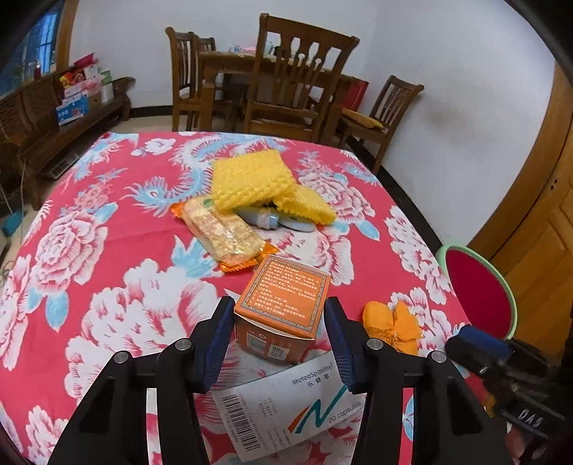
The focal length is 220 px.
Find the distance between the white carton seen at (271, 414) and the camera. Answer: about 10.0cm
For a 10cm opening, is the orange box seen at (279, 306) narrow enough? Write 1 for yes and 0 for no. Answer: 1
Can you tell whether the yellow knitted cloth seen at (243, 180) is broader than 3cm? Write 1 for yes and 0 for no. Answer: 1
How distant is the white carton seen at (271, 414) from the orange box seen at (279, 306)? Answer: about 6.7cm
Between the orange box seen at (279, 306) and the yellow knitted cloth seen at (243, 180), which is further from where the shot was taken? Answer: the yellow knitted cloth
